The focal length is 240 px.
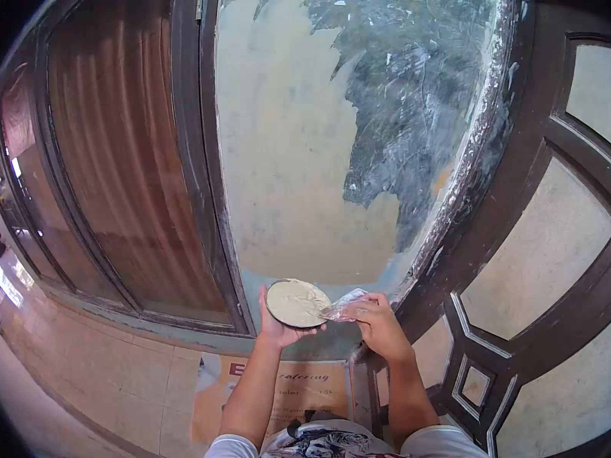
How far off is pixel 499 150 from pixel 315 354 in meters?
1.336

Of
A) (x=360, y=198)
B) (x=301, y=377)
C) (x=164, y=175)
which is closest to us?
(x=360, y=198)

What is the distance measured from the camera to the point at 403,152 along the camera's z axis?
480mm

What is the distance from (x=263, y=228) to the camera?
2.071 feet

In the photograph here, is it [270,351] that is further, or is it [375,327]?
[270,351]

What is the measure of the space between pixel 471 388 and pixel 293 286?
0.577 m

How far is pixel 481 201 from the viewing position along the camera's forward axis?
1.610 feet

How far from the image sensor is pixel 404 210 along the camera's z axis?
587 millimetres

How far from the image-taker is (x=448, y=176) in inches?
20.01

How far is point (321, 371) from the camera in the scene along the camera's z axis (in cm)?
130.7

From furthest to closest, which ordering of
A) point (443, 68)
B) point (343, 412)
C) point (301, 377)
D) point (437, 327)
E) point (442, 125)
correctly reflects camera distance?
point (301, 377)
point (343, 412)
point (437, 327)
point (442, 125)
point (443, 68)

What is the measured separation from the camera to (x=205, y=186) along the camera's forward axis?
0.558 m

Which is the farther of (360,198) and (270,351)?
(360,198)

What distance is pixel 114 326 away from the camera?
1.203 m

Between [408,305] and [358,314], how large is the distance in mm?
553

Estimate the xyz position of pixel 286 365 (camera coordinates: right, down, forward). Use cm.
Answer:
(-13.0, 87.0, 131.4)

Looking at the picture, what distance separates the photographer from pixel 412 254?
2.302 feet

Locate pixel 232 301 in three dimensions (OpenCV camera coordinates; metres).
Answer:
(-0.298, 0.292, 0.896)

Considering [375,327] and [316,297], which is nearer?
[375,327]

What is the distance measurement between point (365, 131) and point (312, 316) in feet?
1.328

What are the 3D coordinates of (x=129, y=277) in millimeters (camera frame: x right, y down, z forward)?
(-1083, 286, 1119)

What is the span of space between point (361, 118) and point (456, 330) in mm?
647

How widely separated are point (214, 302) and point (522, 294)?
147.8 centimetres
